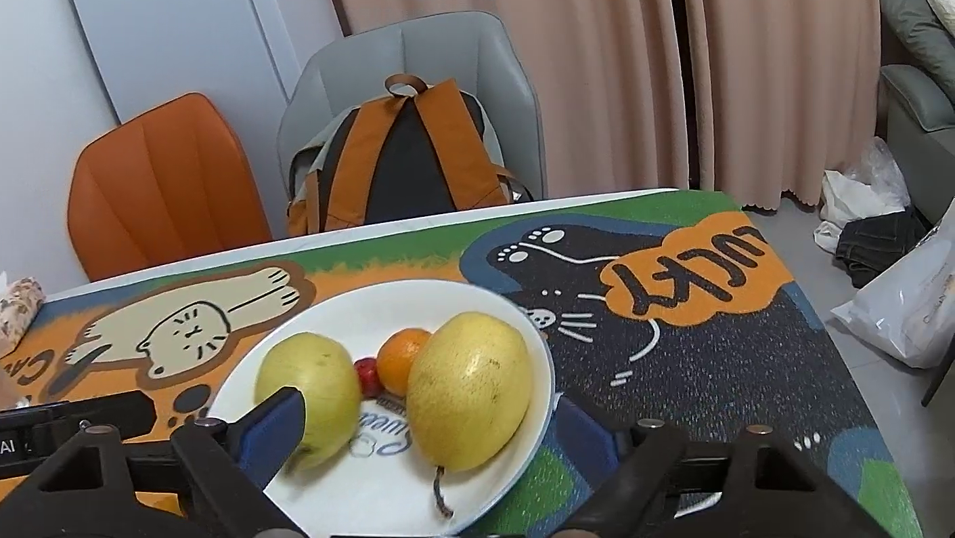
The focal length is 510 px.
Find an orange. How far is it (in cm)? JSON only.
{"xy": [400, 349], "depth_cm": 28.4}
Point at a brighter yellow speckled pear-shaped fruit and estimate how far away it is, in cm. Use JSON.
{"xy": [472, 377], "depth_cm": 23.1}
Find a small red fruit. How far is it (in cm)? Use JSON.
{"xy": [366, 367], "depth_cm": 30.4}
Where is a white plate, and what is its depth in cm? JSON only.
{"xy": [373, 490], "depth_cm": 25.6}
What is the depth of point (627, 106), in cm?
140.5
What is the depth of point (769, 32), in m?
1.152
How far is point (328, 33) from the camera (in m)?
1.244
